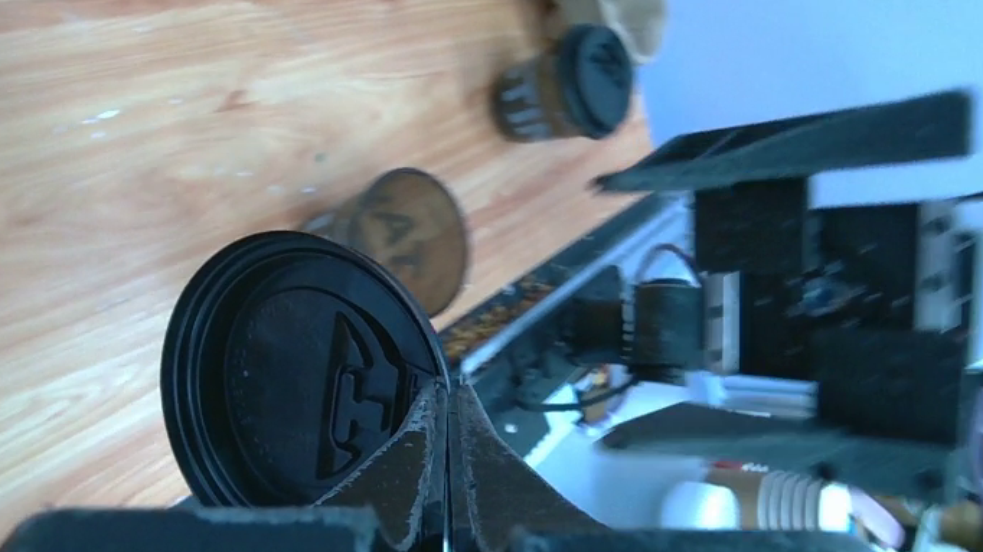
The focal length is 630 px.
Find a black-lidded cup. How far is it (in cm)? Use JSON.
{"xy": [562, 94], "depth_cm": 47.5}
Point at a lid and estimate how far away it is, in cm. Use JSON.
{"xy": [300, 350], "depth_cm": 18.0}
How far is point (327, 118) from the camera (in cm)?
43.0
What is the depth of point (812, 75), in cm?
66.3
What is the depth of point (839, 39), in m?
0.63
